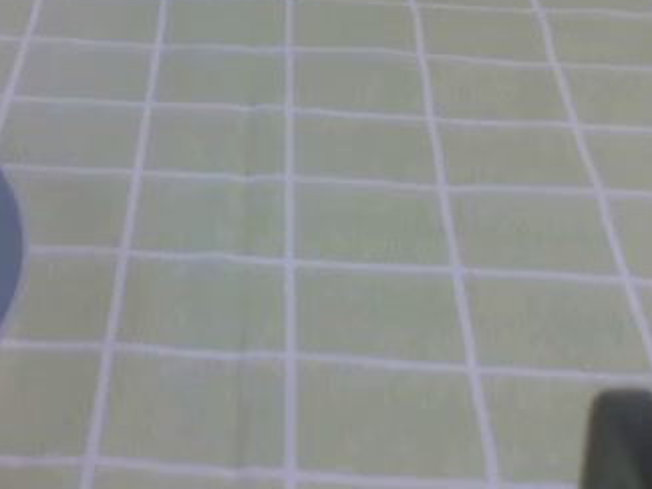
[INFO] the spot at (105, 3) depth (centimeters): 51
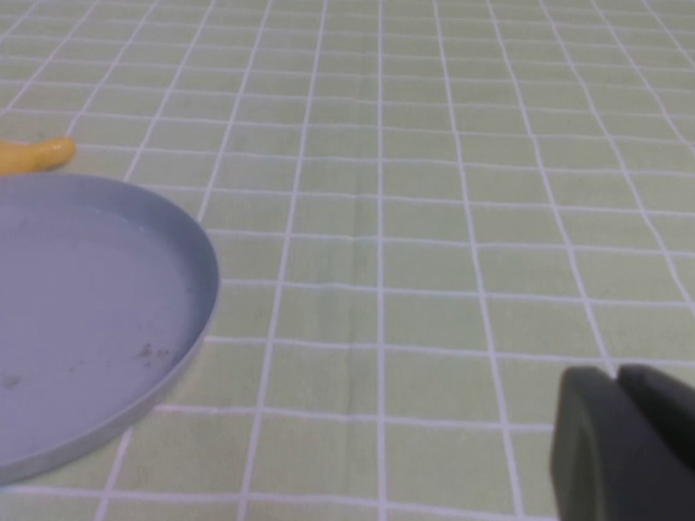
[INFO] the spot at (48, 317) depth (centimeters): 34
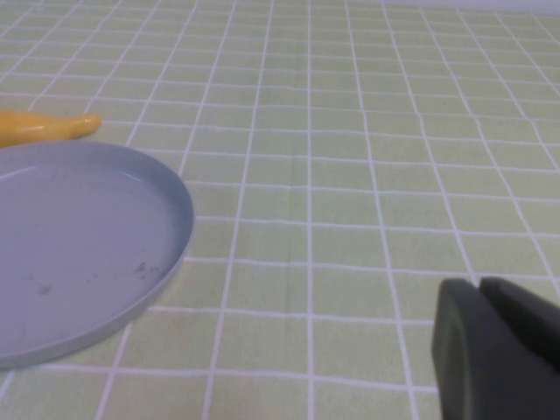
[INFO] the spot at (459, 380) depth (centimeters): 10
